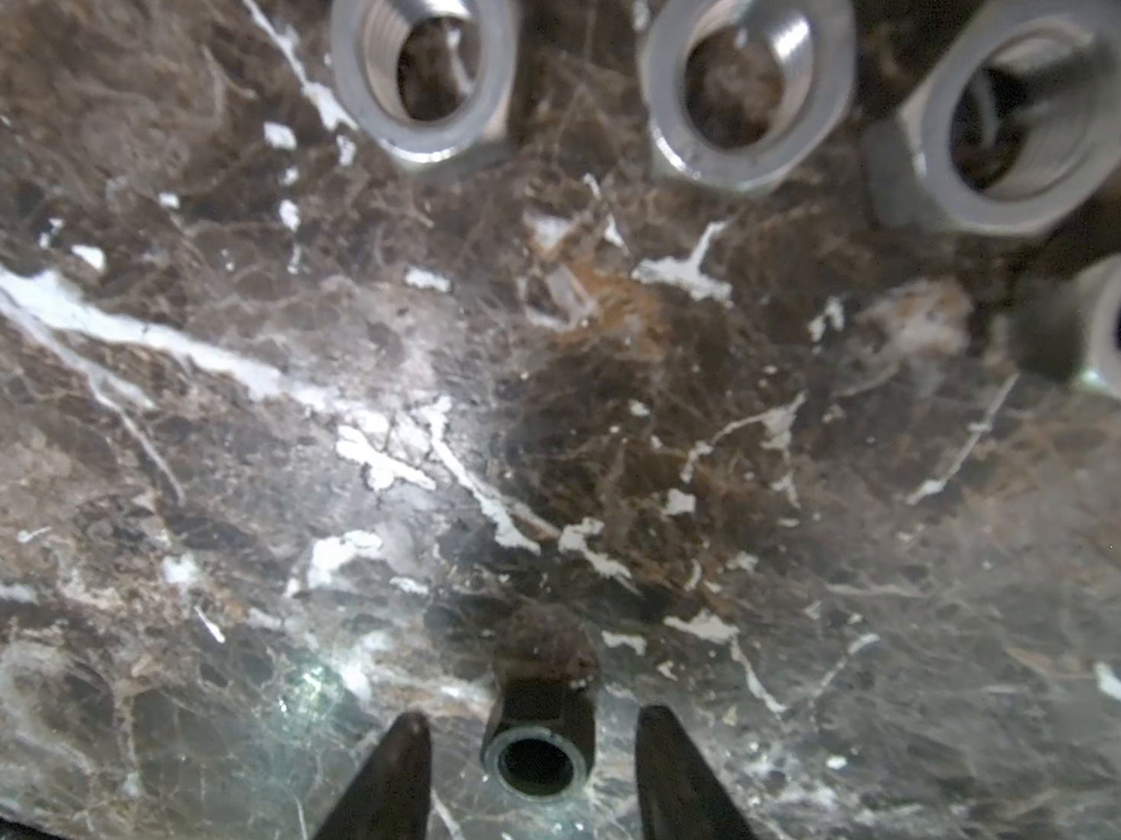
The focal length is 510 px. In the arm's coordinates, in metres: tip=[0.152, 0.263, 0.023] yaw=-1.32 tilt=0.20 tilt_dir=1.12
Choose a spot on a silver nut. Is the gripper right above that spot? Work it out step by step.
Silver nut: at (1044, 84)
Going straight down, the gripper lands at: (532, 722)
Gap right in the image ≈ 0.061 m
Gap up in the image ≈ 0.098 m
Image right, in the arm's axes = (cos(yaw), sin(yaw)) = (cos(-1.32), sin(-1.32)) = (0.248, -0.969)
Image up, in the arm's axes = (-sin(yaw), cos(yaw)) = (0.969, 0.248)
Move = gap right × image right + gap up × image up = 0.061 × (0.248, -0.969) + 0.098 × (0.969, 0.248) = (0.110, -0.035) m
New position = tip + move = (0.152, 0.263) + (0.110, -0.035) = (0.262, 0.228) m
Length of the move = √(0.110² + (-0.035)²) = 0.115 m
Lined up (within 0.02 m)? 0.115 ≥ 0.02, so no
